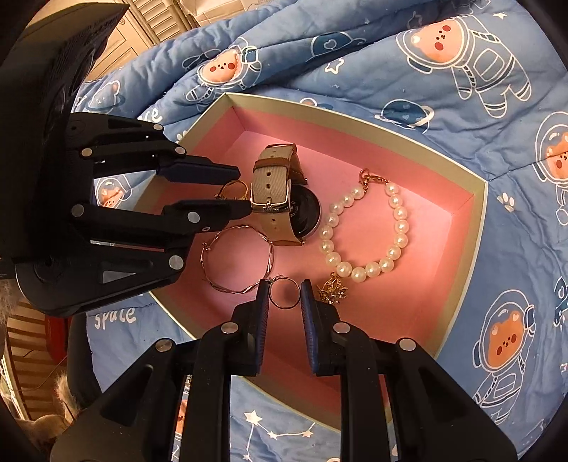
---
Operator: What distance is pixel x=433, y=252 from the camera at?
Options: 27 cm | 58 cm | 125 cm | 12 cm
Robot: 12 cm
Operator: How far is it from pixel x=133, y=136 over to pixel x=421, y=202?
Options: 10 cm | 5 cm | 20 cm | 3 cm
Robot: 20 cm
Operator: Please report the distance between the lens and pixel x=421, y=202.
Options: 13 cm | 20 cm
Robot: 13 cm
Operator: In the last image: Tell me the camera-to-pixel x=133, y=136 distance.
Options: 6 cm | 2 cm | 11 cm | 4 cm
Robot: 11 cm
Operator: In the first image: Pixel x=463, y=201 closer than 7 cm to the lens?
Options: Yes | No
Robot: No
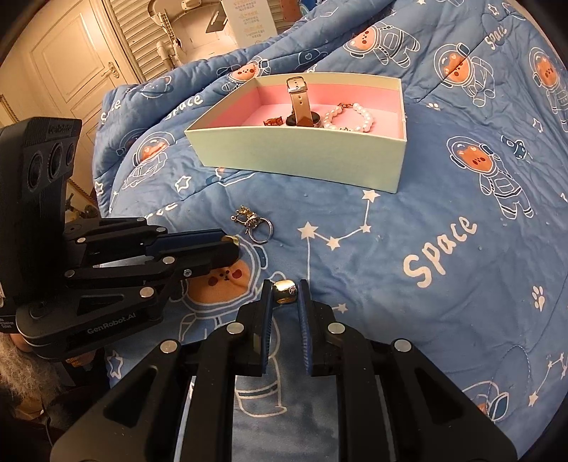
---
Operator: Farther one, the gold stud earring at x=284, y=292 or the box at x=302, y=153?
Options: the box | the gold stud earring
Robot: the box
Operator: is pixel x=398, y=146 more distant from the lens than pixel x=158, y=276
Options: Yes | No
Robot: Yes
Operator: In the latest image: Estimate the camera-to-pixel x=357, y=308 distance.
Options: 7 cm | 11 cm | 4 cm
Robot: 11 cm
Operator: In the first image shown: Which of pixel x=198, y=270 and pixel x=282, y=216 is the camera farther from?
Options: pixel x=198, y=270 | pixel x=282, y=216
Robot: pixel x=198, y=270
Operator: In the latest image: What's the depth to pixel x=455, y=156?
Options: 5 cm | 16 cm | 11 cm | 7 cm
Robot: 16 cm
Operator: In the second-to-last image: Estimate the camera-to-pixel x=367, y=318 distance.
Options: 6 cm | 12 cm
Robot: 12 cm
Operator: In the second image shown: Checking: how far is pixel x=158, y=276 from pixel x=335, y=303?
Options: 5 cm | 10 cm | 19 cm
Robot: 10 cm
